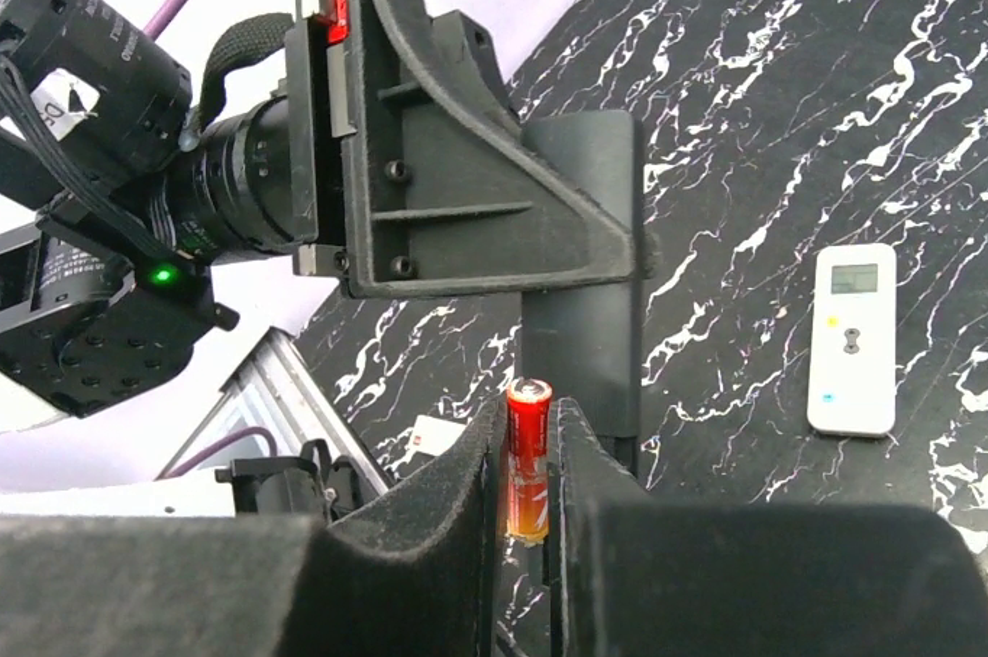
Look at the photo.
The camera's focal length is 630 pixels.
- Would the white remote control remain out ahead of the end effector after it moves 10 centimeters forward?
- yes
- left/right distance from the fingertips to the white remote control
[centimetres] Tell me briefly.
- 19.2 centimeters right.
